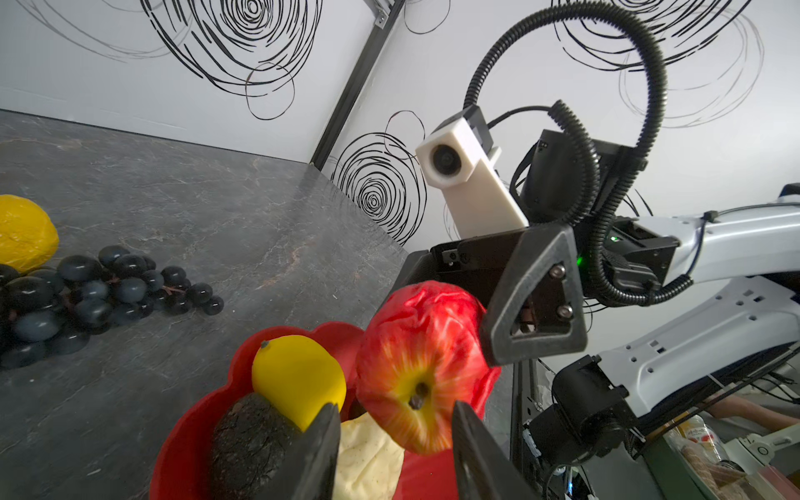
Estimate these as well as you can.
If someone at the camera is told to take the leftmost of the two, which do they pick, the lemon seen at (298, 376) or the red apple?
the lemon

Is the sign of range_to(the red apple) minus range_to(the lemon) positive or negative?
negative

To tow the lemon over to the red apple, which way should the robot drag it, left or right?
right

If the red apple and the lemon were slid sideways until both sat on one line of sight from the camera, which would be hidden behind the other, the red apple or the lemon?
the lemon

